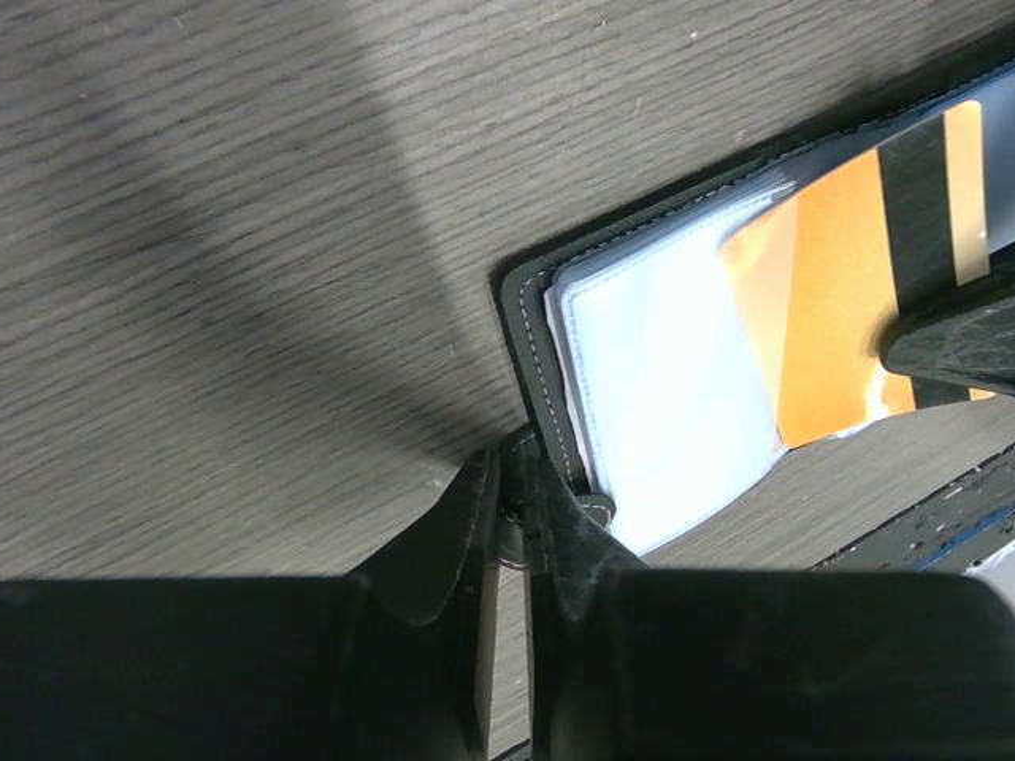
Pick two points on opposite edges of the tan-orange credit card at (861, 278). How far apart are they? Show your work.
Real size ≈ 5.7 cm
Endpoints: (740, 310), (985, 246)
Size in the image = √((985 − 740)² + (310 − 246)²) = 253 px
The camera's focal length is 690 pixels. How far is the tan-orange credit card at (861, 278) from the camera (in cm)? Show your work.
Distance from the camera = focal length × real size / size in the image = 690 × 5.7 / 253 = 15.5 cm
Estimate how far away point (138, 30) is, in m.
0.081
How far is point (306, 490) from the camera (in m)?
0.135
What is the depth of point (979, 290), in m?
0.151
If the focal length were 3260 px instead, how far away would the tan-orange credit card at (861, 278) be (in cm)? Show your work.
Distance from the camera = focal length × real size / size in the image = 3260 × 5.7 / 253 = 73.4 cm
